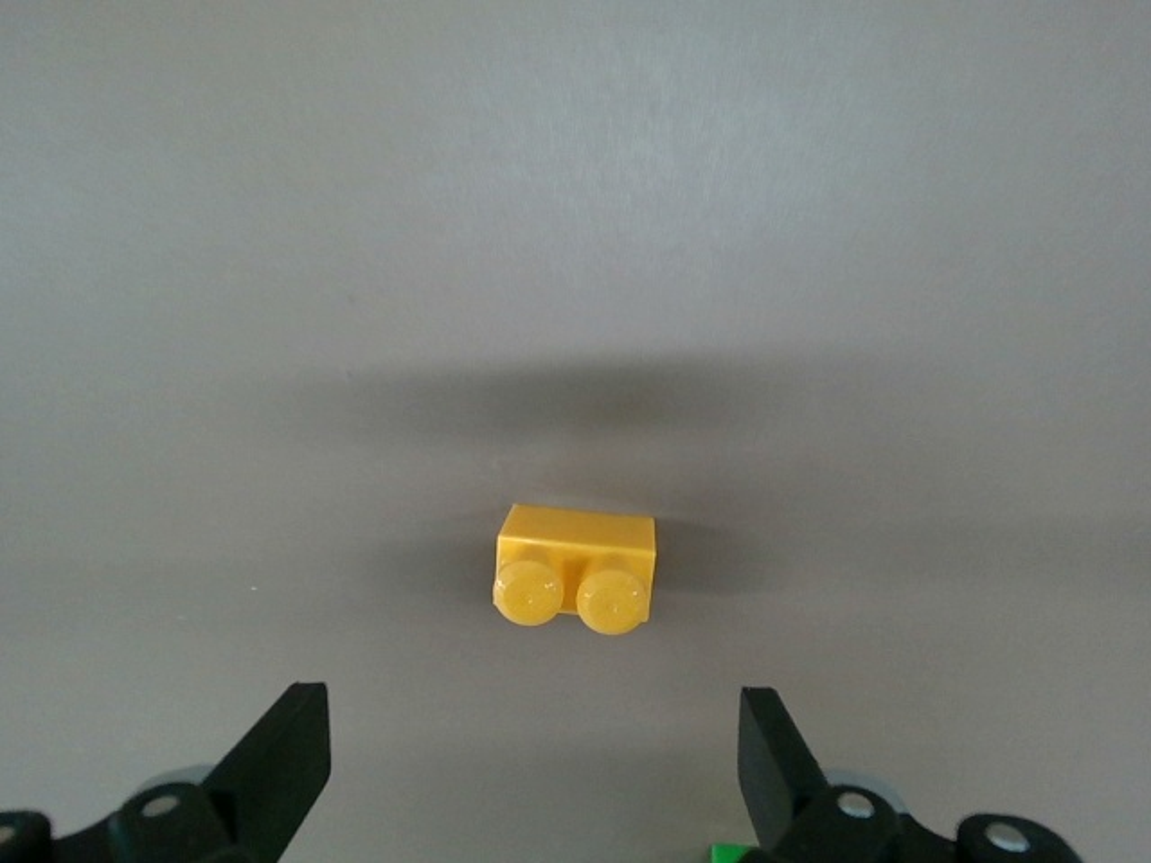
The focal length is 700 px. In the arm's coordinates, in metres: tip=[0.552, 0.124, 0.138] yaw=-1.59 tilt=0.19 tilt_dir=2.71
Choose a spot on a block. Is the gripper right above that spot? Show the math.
Block: pixel (565, 561)
Spot straight below the gripper: (582, 497)
Offset right in the image ~ -0.004 m
Offset up in the image ~ -0.012 m
Image right, in the arm's axes = (cos(yaw), sin(yaw)) = (cos(-1.59), sin(-1.59)) = (-0.019, -1.000)
Image up, in the arm's axes = (-sin(yaw), cos(yaw)) = (1.000, -0.019)
Move = offset right * image right + offset up * image up = -0.004 * (-0.019, -1.000) + (-0.012) * (1.000, -0.019) = (-0.012, 0.004) m
New position = tip + move = (0.552, 0.124) + (-0.012, 0.004) = (0.540, 0.128) m
Length of the move = sqrt((-0.012)**2 + 0.004**2) = 0.013 m
Lined up (within 0.02 m)? 0.013 < 0.02, so yes
